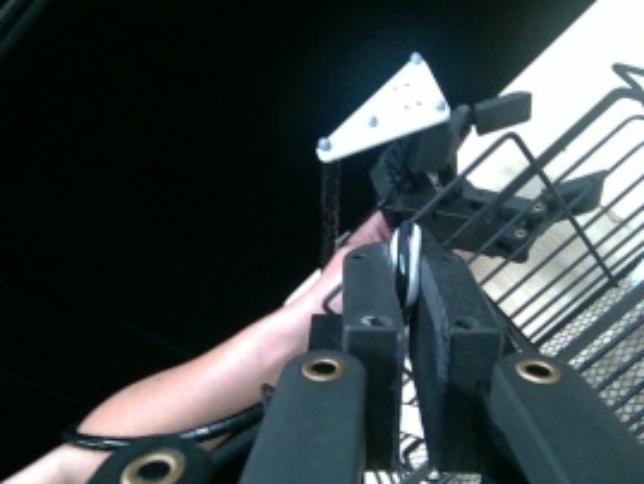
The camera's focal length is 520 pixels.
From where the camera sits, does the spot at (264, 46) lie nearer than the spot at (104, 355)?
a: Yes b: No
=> a
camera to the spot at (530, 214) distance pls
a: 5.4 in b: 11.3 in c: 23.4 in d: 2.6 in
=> b
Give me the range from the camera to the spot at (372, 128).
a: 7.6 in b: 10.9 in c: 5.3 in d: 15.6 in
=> b
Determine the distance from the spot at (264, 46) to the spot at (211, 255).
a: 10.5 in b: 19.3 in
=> b
